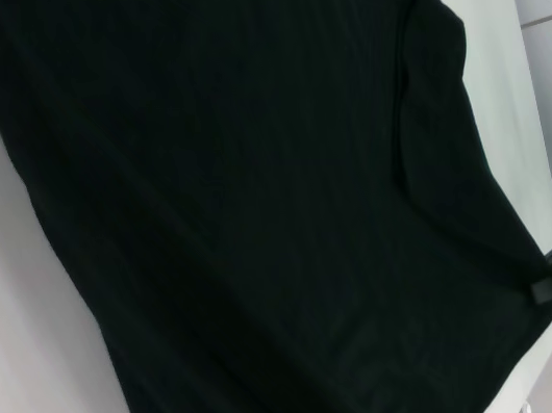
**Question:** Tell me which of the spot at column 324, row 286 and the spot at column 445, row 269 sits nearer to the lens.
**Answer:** spot at column 324, row 286

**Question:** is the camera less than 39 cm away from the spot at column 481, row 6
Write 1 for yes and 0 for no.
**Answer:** 0

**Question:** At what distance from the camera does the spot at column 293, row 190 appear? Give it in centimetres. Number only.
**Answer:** 31.8

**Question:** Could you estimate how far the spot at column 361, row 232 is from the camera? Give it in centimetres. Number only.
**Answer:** 36.9

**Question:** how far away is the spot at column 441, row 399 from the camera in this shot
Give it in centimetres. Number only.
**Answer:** 41.8

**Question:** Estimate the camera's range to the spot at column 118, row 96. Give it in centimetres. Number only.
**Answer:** 23.3

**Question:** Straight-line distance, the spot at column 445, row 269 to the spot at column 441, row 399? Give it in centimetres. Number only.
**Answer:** 9.5

